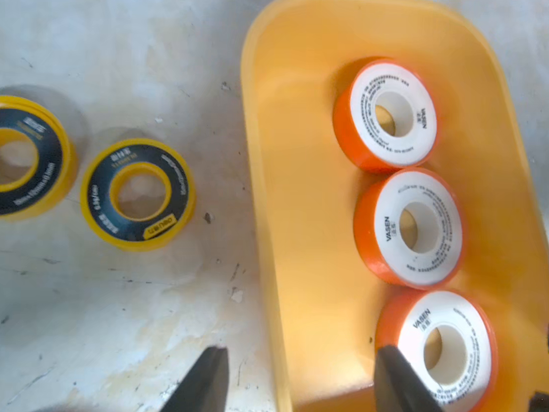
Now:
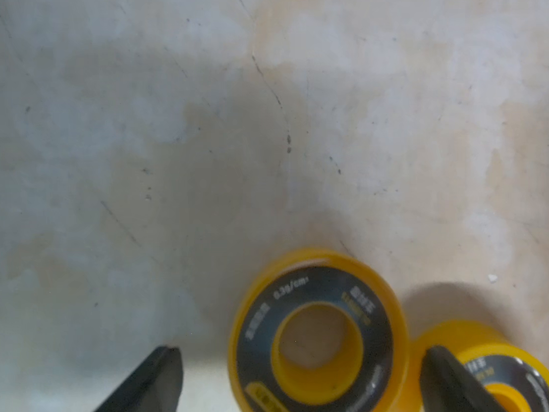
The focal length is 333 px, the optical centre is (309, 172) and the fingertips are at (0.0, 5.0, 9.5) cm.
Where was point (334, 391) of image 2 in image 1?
[18, 182]
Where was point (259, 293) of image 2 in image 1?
out of view
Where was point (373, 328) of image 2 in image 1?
[45, 141]
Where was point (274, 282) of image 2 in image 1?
out of view
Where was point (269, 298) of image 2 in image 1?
out of view
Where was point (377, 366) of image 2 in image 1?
[50, 163]
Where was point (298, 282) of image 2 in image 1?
out of view
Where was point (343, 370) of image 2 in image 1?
[29, 171]
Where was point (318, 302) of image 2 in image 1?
out of view
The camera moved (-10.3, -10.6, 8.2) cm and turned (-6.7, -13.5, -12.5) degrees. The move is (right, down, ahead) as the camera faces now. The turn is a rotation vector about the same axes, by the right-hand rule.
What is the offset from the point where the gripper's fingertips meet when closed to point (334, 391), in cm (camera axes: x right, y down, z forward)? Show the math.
Same point in image 1: (18, 182)
Lens distortion: small
Without the rotation = (18, 182) rotated by (6.7, 13.5, 12.5) degrees = (139, 98)
Disparity in y = 98 - 391 = -293 px
Pixels from centre = 98 - 172 = -74 px
Depth = (focal length * move down - pixels from centre * move ahead) / disparity = (333 * (-10.6) - (-74) * 8.2) / (-293) = (-3529.8 - (-606.8)) / (-293) = -2923 / (-293) = 10.0 cm
Right of the camera ~ 0.8 cm
Down from the camera ~ 6.1 cm
Offset = (right, down, depth) - fingertips = (0.8, 6.1, 10.0) - (0.0, 5.0, 9.5) = (0.8, 1.1, 0.5) cm
Between the fingers? maybe
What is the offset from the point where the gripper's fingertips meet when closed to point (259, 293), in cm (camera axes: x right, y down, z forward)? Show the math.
Same point in image 1: out of view, so can't triangulate
Depth ~ 10.3 cm
Right of the camera ~ -1.6 cm
Down from the camera ~ 3.5 cm
Offset = (right, down, depth) - fingertips = (-1.6, 3.5, 10.3) - (0.0, 5.0, 9.5) = (-1.6, -1.5, 0.8) cm
Between the fingers? maybe
